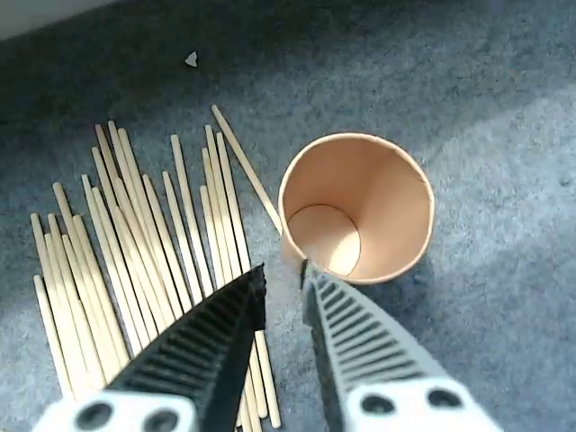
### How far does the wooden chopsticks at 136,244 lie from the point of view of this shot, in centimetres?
Approximately 27.9 cm.

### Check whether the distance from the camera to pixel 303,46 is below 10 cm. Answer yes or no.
No.

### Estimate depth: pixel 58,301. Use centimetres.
Approximately 27.1 cm.

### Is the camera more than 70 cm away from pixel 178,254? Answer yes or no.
No.

